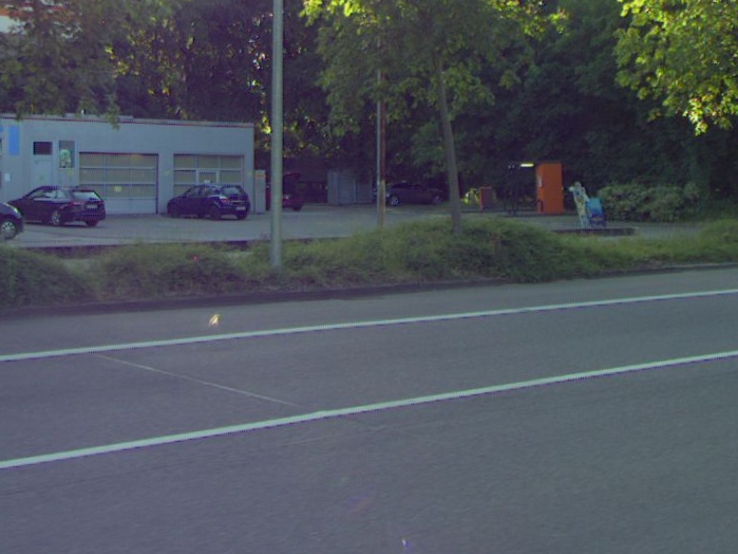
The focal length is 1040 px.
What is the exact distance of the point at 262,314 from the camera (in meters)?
11.3

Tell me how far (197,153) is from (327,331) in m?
38.7

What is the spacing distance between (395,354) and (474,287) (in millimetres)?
6536

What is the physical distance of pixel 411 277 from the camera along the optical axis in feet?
54.5

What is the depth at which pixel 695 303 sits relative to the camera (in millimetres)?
13184

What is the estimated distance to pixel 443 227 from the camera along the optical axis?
18.3 m

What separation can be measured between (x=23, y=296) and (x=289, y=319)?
345 centimetres

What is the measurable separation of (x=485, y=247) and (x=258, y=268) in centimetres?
458

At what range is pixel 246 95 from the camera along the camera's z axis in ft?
209

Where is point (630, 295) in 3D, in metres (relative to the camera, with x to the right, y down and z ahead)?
(3.12, 0.17, 14.06)

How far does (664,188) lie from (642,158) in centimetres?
683

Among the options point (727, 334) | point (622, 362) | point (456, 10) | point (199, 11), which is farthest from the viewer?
point (199, 11)

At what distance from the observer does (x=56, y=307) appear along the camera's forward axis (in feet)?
39.8

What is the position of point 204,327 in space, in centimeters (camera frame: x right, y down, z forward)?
(-161, 49, 1028)

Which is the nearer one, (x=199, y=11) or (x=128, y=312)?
(x=128, y=312)

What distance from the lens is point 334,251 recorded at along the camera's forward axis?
16434 millimetres

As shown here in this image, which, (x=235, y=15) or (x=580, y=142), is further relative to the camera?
(x=235, y=15)

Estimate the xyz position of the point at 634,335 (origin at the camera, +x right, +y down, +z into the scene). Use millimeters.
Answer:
(2279, 469, 10208)

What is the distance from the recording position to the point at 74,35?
1264cm

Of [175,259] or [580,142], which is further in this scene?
[580,142]

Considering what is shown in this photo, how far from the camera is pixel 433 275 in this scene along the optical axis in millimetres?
16955

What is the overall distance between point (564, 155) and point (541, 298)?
124ft

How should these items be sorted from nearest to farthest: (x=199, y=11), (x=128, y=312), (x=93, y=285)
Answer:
1. (x=128, y=312)
2. (x=93, y=285)
3. (x=199, y=11)
